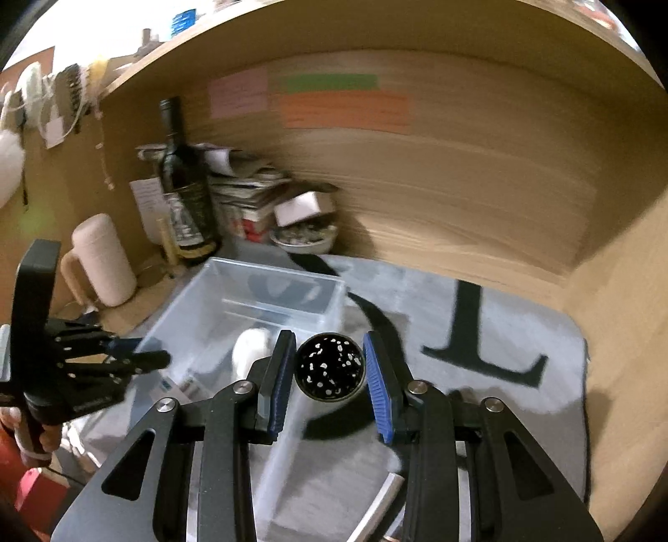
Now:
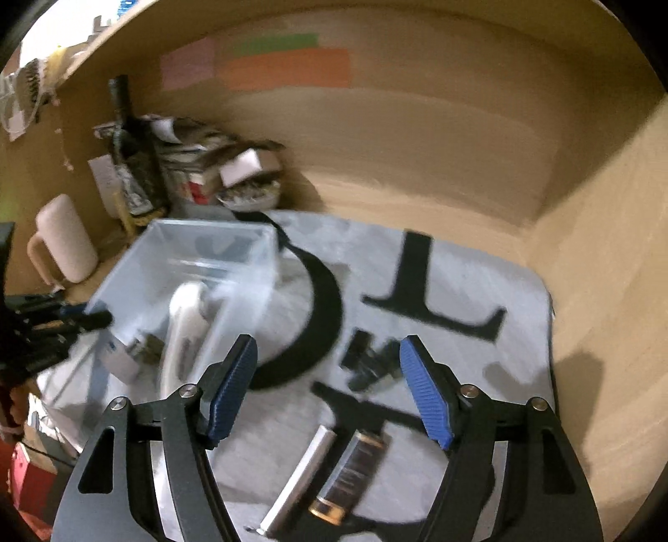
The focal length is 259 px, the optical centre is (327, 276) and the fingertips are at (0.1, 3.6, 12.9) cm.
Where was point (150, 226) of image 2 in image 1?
[206, 263]
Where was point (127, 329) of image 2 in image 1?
[177, 368]
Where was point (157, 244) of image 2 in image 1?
[212, 283]
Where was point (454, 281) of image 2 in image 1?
[502, 330]
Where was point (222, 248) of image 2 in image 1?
[281, 292]
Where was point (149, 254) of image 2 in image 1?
[203, 292]
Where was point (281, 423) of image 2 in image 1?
[349, 471]
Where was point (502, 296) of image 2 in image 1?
[543, 343]
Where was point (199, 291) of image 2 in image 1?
[265, 339]
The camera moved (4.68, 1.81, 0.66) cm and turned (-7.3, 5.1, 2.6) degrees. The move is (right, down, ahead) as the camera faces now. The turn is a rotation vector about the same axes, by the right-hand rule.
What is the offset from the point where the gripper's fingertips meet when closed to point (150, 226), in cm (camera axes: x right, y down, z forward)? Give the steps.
Match in image 1: (206, 263)
Lens distortion: too large to triangulate
Depth: about 25.3 cm
Right of the camera: about -21.3 cm
Down from the camera: about -6.0 cm
From the fingertips = (right, down, depth) - fingertips = (-21.3, -6.0, 25.3) - (0.1, 3.6, 12.9) = (-21.4, -9.6, 12.4) cm
Would closing now pinch that exact spot? no
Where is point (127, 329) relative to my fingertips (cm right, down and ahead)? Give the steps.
Match in image 1: (177, 368)
Lens distortion: too large to triangulate
Depth: about 22.7 cm
Right of the camera: about -23.0 cm
Down from the camera: about 6.1 cm
From the fingertips = (right, down, depth) - fingertips = (-23.0, 6.1, 22.7) - (0.1, 3.6, 12.9) = (-23.1, 2.5, 9.8) cm
Would closing now pinch that exact spot? no
